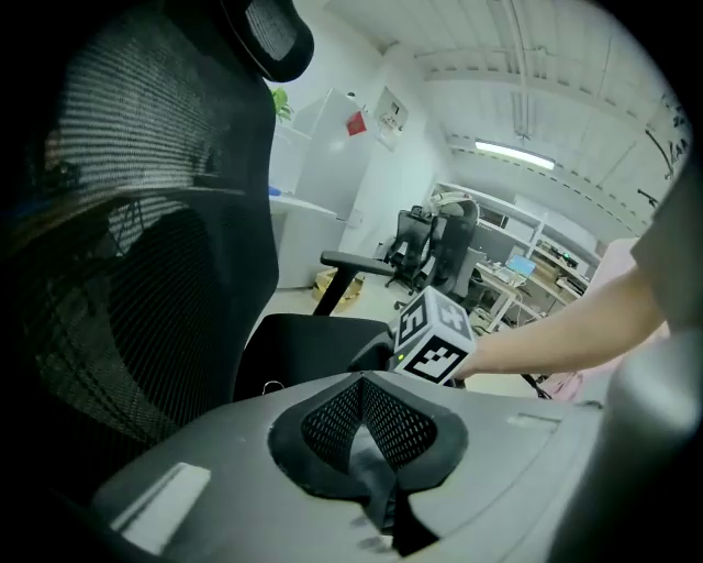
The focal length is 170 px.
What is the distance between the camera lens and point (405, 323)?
0.574 feet

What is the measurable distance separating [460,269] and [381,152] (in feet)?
4.862

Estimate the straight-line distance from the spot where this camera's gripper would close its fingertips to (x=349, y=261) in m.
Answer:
0.379

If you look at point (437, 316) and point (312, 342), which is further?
point (312, 342)

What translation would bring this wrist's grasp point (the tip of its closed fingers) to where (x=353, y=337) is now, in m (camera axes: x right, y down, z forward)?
(-0.012, 0.108, 0.381)

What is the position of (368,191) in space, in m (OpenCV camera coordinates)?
(0.158, -1.046, 1.744)

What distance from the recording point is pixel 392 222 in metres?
2.424

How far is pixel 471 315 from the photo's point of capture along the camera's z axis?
201.0cm

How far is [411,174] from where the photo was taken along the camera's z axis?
2111mm

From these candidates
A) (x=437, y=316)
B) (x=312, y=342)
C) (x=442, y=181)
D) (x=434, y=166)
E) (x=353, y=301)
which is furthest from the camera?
(x=442, y=181)

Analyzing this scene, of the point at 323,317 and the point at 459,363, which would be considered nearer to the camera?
the point at 459,363

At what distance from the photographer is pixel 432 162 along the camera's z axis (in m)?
2.355

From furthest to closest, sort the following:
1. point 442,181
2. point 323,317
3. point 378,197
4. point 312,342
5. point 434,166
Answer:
point 442,181
point 434,166
point 378,197
point 323,317
point 312,342

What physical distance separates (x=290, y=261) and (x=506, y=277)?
2325mm

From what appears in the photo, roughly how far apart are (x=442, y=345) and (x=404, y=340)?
0.123ft

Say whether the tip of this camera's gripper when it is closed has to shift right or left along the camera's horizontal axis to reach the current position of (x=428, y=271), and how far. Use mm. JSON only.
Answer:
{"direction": "right", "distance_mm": 621}

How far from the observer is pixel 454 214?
1.059m

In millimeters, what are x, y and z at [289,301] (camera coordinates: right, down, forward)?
(-515, 142, 1262)

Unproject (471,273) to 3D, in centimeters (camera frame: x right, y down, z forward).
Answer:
(91.8, -8.4, 114.8)

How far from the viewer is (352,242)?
200.5 centimetres

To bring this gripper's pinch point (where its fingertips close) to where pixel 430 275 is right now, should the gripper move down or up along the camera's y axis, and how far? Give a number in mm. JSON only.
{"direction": "up", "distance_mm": 123}

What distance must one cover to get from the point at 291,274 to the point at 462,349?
131.0 centimetres

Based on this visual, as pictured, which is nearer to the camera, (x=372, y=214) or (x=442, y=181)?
(x=372, y=214)

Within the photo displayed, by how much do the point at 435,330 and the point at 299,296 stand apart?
1.339 meters

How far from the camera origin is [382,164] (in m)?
1.644

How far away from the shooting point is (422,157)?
2.085 metres

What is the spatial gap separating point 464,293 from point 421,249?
0.916 meters
